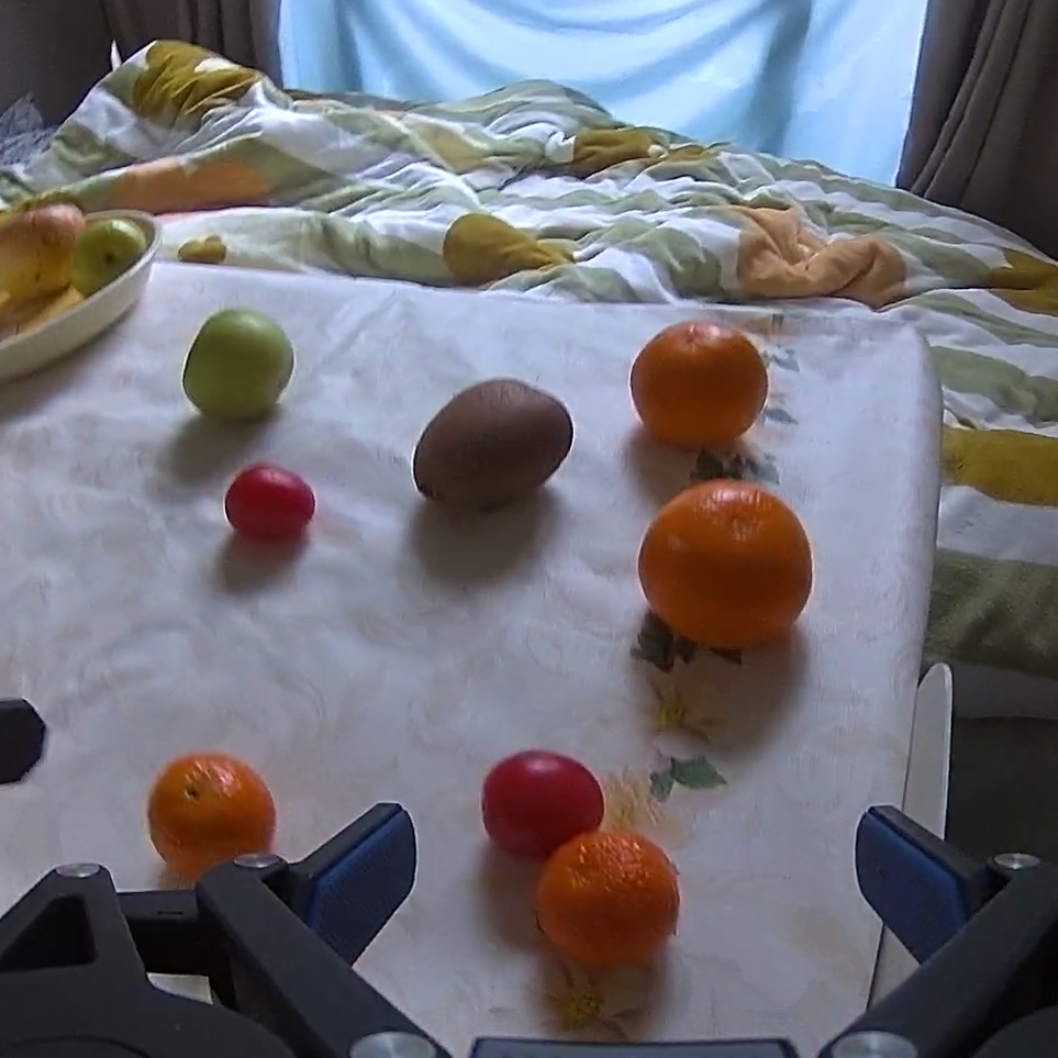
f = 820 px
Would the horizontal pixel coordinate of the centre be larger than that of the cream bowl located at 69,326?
yes
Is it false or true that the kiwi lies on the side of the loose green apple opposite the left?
true
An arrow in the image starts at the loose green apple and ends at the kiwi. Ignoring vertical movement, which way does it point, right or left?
right
